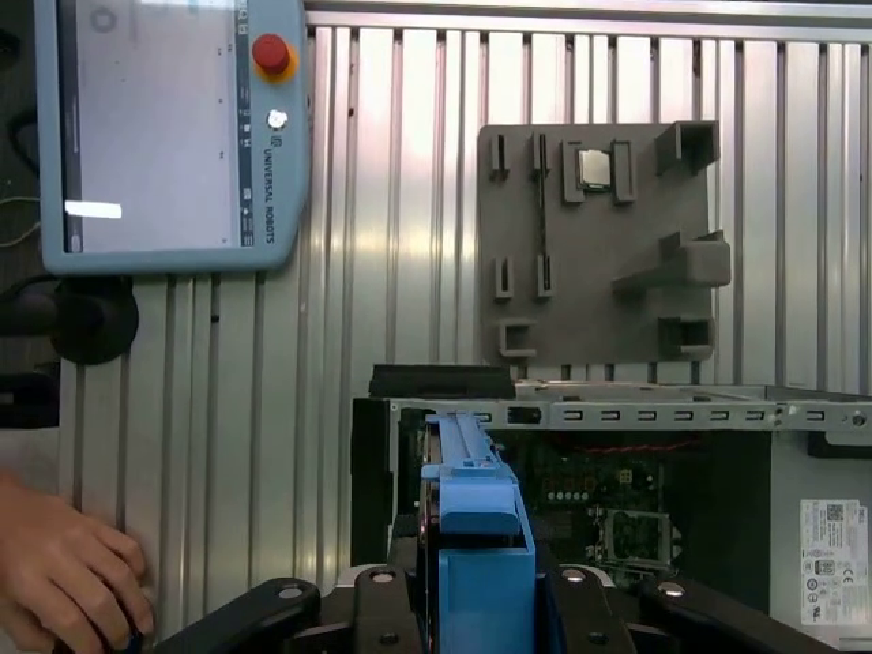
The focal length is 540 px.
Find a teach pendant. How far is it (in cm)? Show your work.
Pixel: (164, 130)
Edge pixels: (37, 138), (308, 133)
Size in the image = sqrt((308 - 37)**2 + (138 - 133)**2) = 271 px
Real size ~ 23.2 cm
Depth = focal length * real size / size in the image = 540 * 23.2 / 271 = 46.2 cm
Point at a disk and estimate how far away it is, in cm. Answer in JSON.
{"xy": [476, 526], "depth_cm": 12.0}
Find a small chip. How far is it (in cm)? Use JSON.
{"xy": [593, 168], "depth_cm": 47.8}
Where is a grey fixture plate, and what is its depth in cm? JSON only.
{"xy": [596, 314], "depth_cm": 48.5}
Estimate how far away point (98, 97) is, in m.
0.460
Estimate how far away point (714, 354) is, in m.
0.495
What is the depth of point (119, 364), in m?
0.484
